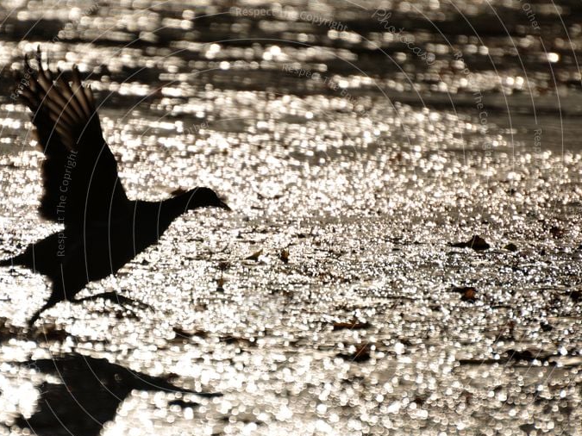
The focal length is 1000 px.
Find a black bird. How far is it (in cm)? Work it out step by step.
Location: (86, 190)
Endpoints: (37, 53), (109, 273)
Apparent span = sqrt((109 - 37)**2 + (273 - 53)**2) = 231 px
Real span ~ 30.0 cm
Distance from the camera = focal length * real span / apparent span = 1000 * 30.0 / 231 = 129.9 cm
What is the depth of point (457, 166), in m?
1.391
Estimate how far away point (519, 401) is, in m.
1.218
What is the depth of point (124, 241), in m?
1.311
